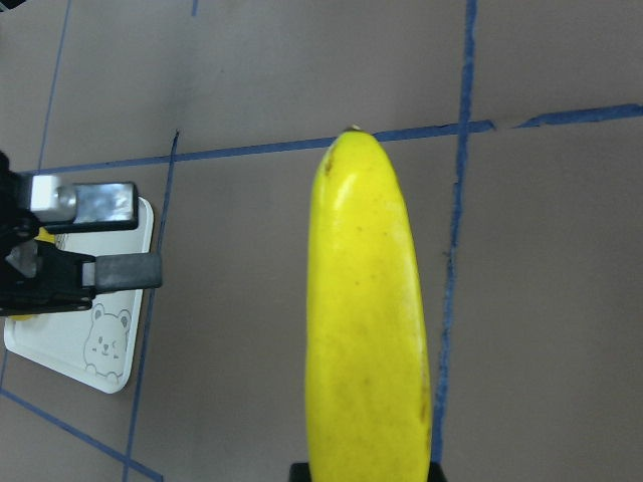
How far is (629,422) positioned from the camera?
30.5 cm

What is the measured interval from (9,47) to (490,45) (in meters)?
1.112

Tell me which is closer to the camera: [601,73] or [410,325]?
[410,325]

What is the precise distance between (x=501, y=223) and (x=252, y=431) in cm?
32.5

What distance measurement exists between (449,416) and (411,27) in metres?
0.353

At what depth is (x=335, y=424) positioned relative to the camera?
0.128 metres

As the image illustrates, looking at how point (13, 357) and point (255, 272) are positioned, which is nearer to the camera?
point (255, 272)

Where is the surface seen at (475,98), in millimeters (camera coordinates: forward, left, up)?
(398, -131, 120)

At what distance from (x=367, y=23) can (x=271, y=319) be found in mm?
323

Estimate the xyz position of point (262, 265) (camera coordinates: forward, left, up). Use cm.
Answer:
(51.2, 6.6, -2.9)

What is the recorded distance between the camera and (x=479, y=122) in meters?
0.393

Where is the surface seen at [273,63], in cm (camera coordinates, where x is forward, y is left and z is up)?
(54.7, 5.8, 20.7)

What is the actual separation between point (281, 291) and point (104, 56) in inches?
22.43

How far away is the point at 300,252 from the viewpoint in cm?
48.3

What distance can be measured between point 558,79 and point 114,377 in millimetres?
625

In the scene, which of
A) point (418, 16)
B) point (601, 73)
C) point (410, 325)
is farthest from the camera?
point (418, 16)

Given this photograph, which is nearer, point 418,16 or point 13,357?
point 418,16

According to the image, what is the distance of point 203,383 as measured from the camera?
1.764 feet

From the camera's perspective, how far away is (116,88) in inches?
29.46

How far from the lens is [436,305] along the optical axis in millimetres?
391

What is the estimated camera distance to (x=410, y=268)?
13.7 centimetres

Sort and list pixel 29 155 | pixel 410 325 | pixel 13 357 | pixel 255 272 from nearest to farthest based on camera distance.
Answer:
pixel 410 325
pixel 255 272
pixel 13 357
pixel 29 155

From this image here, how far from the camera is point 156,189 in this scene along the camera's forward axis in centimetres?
64.5
